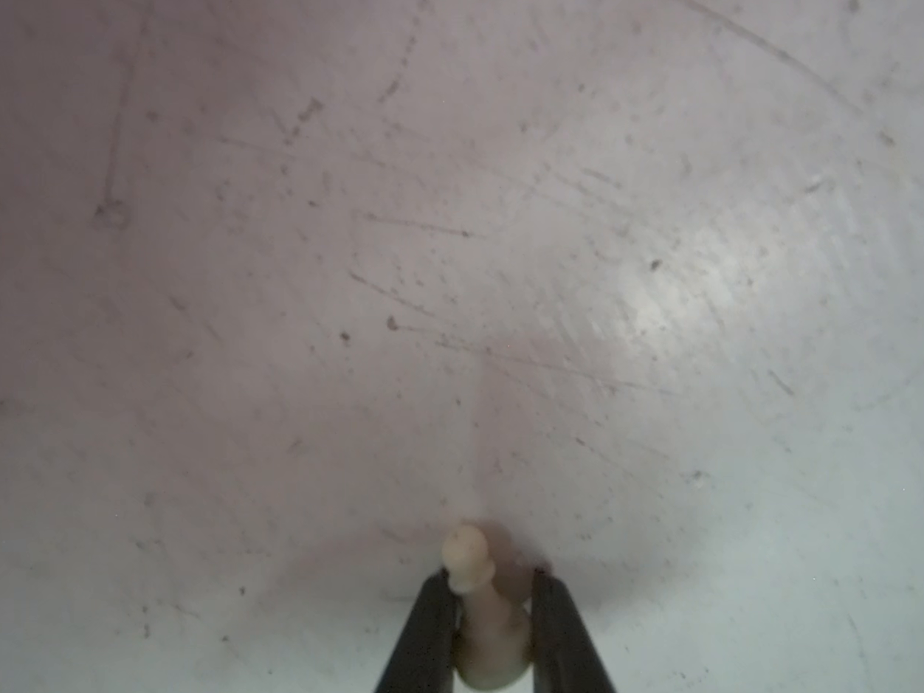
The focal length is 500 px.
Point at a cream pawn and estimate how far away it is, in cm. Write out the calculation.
Position in the image: (488, 633)
Opposite edges: (478, 528), (497, 689)
Size in pixels = √((497 - 478)² + (689 - 528)²) = 162 px
Real size ≈ 2.9 cm
Distance = focal length · real size / size in pixels = 500 · 2.9 / 162 = 9.0 cm
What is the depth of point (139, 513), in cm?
8.8
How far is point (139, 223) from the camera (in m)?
0.073
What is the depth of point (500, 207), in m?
0.073
